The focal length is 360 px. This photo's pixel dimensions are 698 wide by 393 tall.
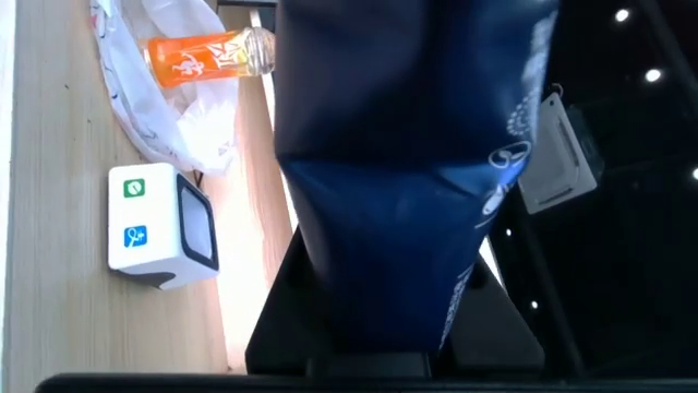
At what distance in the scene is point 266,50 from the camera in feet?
1.682

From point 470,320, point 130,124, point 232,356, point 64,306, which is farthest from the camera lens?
point 232,356

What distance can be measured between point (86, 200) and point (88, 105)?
0.305ft

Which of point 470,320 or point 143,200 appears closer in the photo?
point 470,320

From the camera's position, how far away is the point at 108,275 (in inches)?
11.79

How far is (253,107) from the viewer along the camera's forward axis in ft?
2.629

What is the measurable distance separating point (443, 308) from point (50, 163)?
0.993ft

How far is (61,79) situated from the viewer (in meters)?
0.287

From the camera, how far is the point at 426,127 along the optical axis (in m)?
0.048

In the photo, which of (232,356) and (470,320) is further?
(232,356)

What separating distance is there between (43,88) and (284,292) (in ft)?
0.970

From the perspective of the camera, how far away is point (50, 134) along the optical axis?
0.855ft

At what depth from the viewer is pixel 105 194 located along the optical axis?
1.047ft

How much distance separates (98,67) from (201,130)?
23.4 cm

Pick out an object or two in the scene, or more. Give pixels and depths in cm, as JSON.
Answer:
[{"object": "blue tube", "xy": [414, 174], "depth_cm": 5.0}, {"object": "scanner", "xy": [158, 227], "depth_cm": 31.1}]

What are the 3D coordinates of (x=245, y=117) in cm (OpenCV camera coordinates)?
(-22.5, -17.3, 79.2)

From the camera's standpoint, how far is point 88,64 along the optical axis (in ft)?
1.096

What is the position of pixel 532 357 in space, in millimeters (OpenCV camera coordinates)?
(35, 30, 66)
